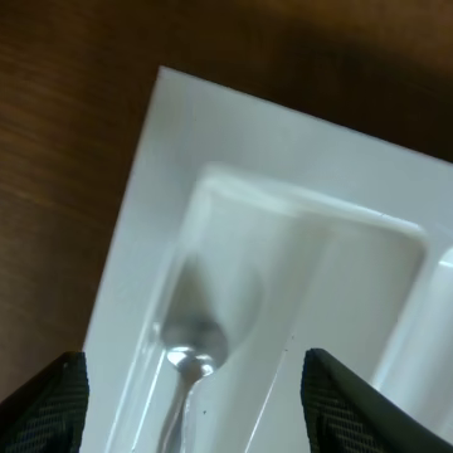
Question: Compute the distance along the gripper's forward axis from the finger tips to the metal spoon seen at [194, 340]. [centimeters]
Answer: 6.5

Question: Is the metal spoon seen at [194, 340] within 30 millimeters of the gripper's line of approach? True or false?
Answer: False

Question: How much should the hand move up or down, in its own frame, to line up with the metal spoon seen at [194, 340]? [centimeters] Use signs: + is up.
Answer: -4.8

